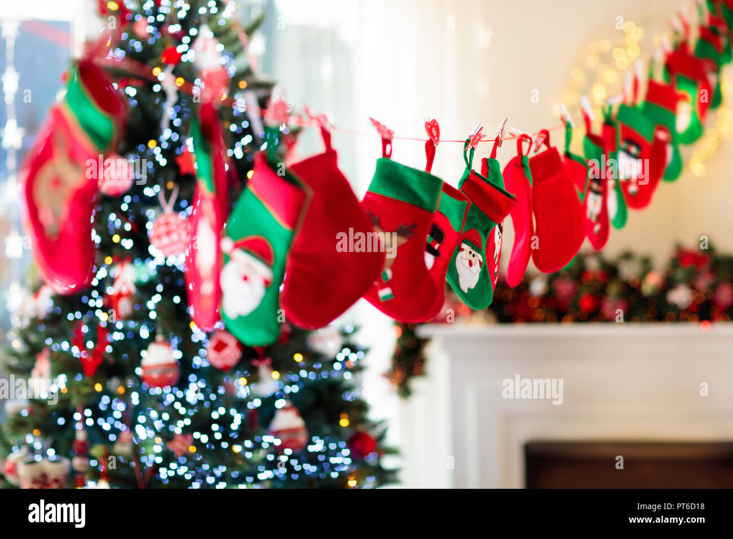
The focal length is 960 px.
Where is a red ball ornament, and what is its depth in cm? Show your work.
Pixel: (290, 428)
Edge pixels: (281, 407), (297, 451)
Apparent span = sqrt((297 - 281)**2 + (451 - 407)**2) = 47 px
Actual span ~ 7.0 cm
Depth = focal length * actual span / apparent span = 960 * 7.0 / 47 = 143.0 cm
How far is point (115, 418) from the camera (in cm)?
148.5
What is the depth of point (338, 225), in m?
1.102
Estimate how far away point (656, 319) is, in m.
1.872
